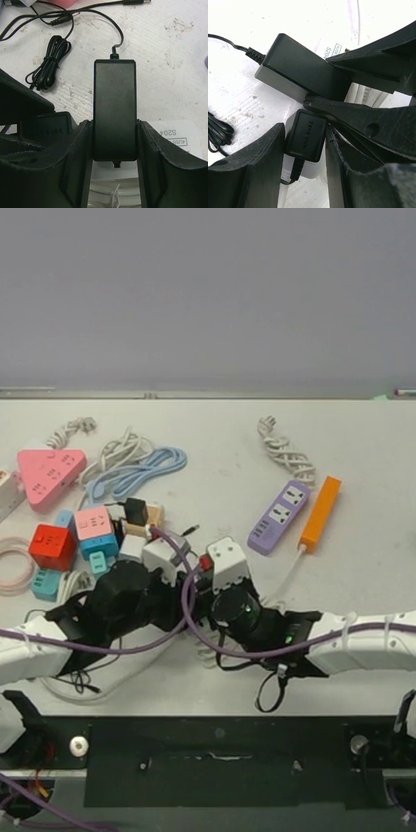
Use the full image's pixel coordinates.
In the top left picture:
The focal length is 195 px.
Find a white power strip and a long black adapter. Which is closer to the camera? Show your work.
White power strip: at (174, 135), depth ≈ 18.2 cm
Long black adapter: at (114, 105), depth ≈ 13.2 cm
Depths: 13.2 < 18.2
Closer to the camera: long black adapter
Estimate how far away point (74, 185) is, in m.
0.082
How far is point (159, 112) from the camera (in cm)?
21.4
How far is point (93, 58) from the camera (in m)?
0.224
